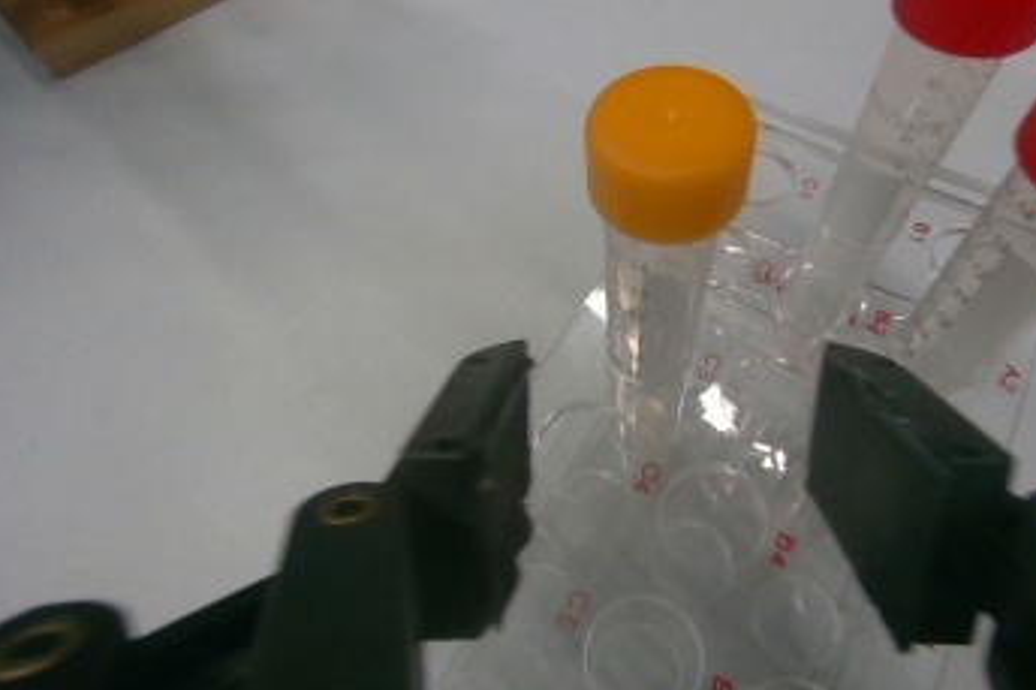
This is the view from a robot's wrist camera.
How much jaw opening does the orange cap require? Approximately 0.8 inches
